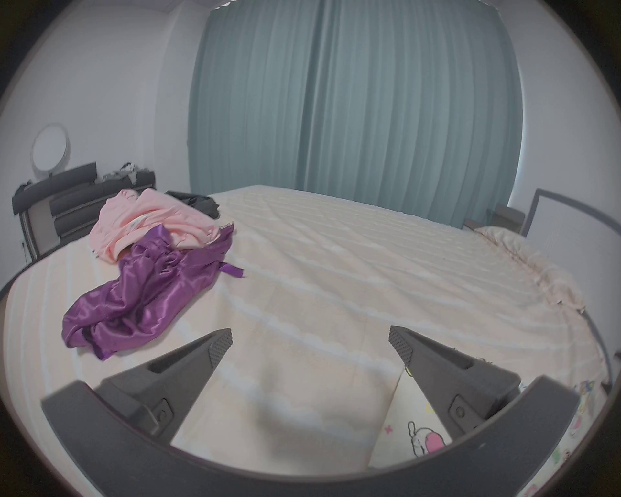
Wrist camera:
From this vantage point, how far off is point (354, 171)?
Somewhere near 1175 mm.
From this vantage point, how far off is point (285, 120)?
Somewhere near 1184 mm.
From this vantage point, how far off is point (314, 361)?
Somewhere near 150 mm.
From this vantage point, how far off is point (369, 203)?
Somewhere near 1229 mm.
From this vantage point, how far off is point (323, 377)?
Somewhere near 136 mm.
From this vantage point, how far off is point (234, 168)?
Somewhere near 1548 mm.
